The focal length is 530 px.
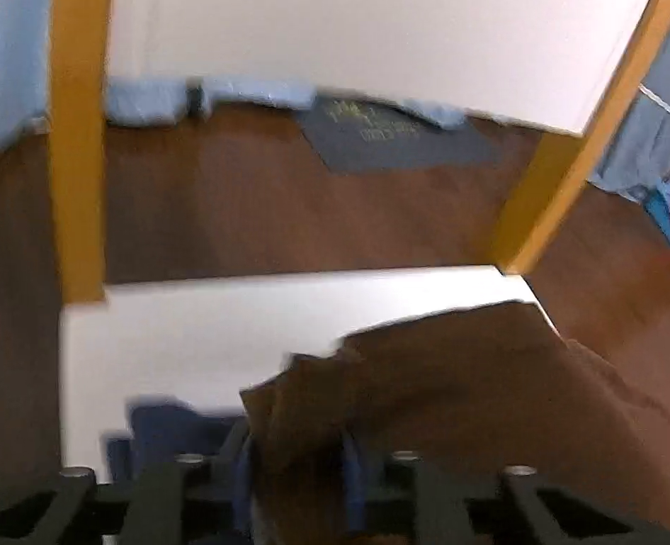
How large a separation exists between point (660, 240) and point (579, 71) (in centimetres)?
160.8

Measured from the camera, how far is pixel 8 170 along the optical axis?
86.2 centimetres

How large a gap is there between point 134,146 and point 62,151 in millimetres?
842

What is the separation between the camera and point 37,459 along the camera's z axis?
57.4cm

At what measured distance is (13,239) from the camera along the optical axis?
77.2cm

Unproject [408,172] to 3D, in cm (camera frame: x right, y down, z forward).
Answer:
(17.8, -24.3, 125.7)

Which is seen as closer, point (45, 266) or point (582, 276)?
point (45, 266)

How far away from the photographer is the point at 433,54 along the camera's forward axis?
0.936 ft

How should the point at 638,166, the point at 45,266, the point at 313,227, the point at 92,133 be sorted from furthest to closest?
the point at 638,166, the point at 313,227, the point at 45,266, the point at 92,133

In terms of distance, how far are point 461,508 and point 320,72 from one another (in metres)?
0.24

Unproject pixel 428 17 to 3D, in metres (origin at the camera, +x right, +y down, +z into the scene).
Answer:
(0.053, -0.142, 0.267)

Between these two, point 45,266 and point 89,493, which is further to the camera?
point 45,266

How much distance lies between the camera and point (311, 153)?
1178mm

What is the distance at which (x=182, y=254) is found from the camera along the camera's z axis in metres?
0.88

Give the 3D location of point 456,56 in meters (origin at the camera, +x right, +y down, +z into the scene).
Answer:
(0.073, -0.129, 0.291)

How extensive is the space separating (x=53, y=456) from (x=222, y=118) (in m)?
0.84

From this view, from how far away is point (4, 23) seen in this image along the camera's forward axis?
2.373ft

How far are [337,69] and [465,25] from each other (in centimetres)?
8.1

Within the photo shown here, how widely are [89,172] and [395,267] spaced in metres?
0.81

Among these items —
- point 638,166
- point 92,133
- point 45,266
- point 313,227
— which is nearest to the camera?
point 92,133

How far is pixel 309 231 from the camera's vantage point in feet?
3.33

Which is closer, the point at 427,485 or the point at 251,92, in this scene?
the point at 427,485

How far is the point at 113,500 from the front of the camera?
0.08 metres
